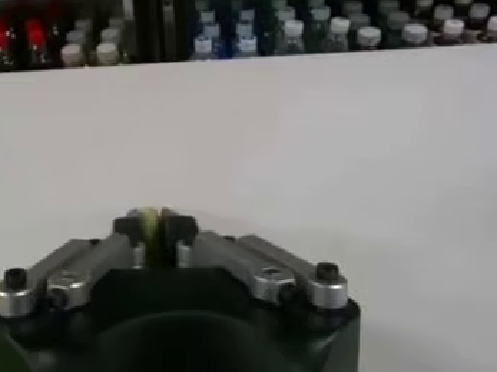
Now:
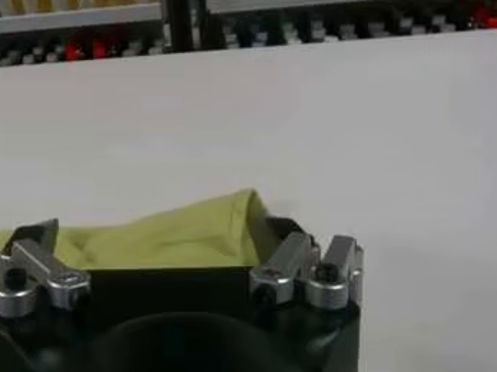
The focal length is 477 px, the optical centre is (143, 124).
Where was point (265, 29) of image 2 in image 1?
[251, 5]
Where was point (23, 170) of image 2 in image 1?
out of view
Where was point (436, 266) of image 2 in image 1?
out of view
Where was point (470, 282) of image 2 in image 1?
out of view
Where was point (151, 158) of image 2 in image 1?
out of view
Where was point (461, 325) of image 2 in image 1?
out of view
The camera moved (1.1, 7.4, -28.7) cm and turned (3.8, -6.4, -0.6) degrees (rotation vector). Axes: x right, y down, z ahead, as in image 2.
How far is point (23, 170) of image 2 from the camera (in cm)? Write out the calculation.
In image 1: out of view, so can't triangulate
Estimated depth ~ 45.9 cm
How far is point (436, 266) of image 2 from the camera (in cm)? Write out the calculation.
In image 1: out of view, so can't triangulate
Estimated depth ~ 29.8 cm
